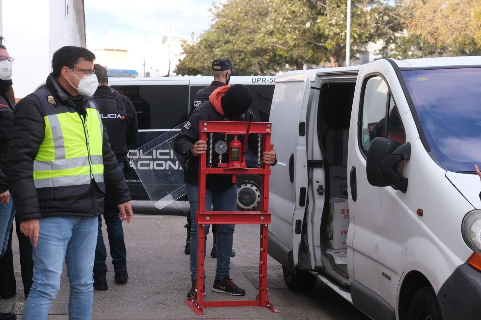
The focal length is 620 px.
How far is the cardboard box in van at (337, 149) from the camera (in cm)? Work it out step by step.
Edge pixels: (337, 129), (335, 165)
Physical size ~ 34.5 cm
Size in pixels = sqrt((337 - 335)**2 + (165 - 129)**2) = 36 px
Distance from the camera = focal length * physical size / size in pixels = 620 * 34.5 / 36 = 594.2 cm
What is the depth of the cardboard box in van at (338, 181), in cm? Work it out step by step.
Edge pixels: (338, 166), (338, 196)
Physical size ~ 28.4 cm
Size in pixels = 196 - 166 = 30 px
Distance from the camera = focal length * physical size / size in pixels = 620 * 28.4 / 30 = 586.9 cm
